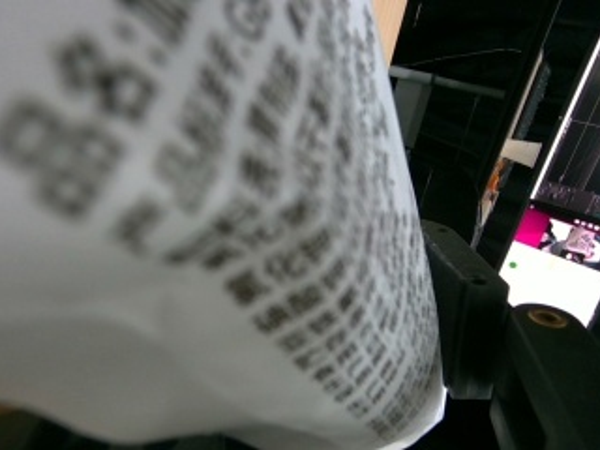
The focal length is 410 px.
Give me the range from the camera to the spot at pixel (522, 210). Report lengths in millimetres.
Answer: 1364 millimetres.
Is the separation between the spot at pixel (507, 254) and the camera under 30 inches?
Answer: No.
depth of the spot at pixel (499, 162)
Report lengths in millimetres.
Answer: 1093 millimetres.
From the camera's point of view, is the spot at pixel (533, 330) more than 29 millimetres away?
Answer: Yes.
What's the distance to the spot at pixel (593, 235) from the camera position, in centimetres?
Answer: 128.3 centimetres.
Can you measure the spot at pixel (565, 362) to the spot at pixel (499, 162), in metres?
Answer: 1.159 metres.
